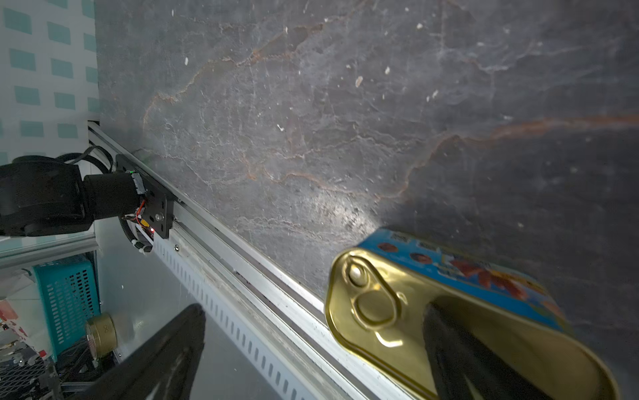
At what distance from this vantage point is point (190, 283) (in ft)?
1.042

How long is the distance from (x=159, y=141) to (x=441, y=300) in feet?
1.244

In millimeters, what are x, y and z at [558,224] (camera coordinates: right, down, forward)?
(115, 15, 105)

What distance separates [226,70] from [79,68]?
1.667 ft

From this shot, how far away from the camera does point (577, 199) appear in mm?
101

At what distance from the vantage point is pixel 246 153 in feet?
0.729

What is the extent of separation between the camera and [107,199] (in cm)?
31.0

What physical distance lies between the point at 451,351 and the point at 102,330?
815 millimetres

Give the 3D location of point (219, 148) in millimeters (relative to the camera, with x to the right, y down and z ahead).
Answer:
(-104, -44, 246)

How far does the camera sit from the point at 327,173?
17.2 centimetres

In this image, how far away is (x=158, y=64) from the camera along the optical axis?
11.87 inches

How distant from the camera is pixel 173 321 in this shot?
0.081 m

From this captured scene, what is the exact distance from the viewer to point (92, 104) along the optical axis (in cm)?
51.5

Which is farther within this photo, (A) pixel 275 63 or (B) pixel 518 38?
(A) pixel 275 63

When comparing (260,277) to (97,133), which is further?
(97,133)

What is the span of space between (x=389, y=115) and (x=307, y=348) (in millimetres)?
200

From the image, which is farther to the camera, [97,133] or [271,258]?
[97,133]
